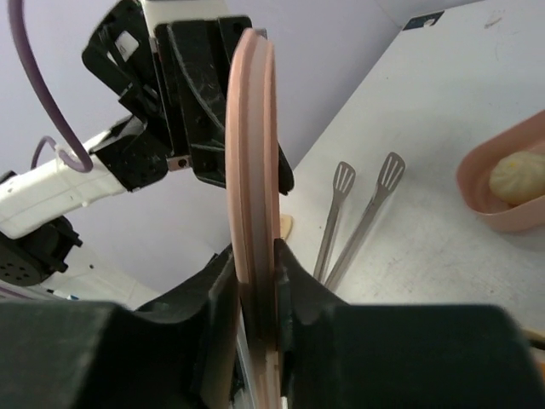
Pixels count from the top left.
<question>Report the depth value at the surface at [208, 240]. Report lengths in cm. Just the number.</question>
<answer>90.5</answer>
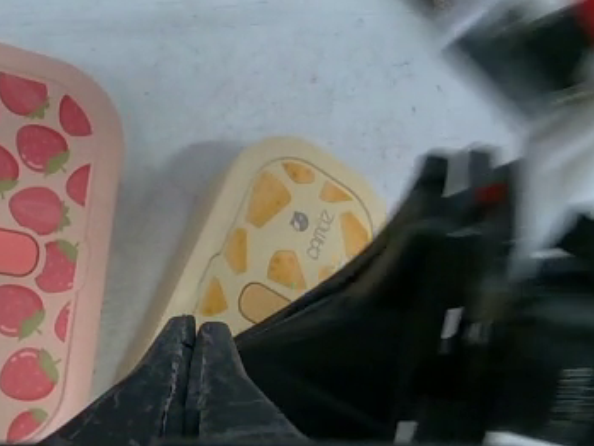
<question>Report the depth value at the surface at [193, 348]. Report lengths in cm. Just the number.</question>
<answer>12.1</answer>
